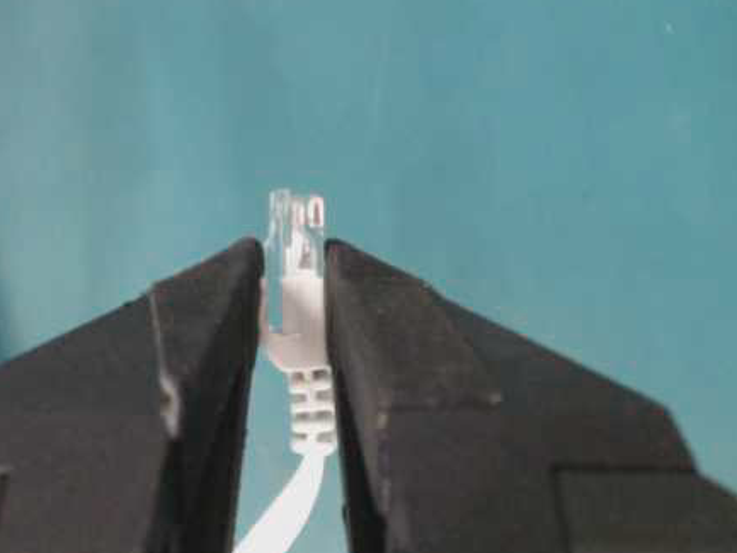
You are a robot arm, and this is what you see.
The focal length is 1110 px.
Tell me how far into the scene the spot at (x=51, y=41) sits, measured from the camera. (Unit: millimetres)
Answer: The spot at (x=51, y=41) lies at roughly 219 millimetres from the camera.
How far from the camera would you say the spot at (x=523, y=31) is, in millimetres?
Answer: From the lens, the spot at (x=523, y=31) is about 239 millimetres away.
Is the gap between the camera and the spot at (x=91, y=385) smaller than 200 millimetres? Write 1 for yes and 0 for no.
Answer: 1
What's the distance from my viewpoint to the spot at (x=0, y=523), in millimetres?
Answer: From where the picture was taken, the spot at (x=0, y=523) is about 70 millimetres away.
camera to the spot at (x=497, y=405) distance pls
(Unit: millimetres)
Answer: Along the camera's viewing axis, the spot at (x=497, y=405) is 88 millimetres out.
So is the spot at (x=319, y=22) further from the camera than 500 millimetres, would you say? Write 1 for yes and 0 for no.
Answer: 0
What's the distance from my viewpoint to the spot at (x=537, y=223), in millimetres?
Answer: The depth of the spot at (x=537, y=223) is 243 millimetres.
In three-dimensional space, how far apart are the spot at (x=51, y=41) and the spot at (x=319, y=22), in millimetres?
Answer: The distance separating the spot at (x=51, y=41) and the spot at (x=319, y=22) is roughly 55 millimetres.
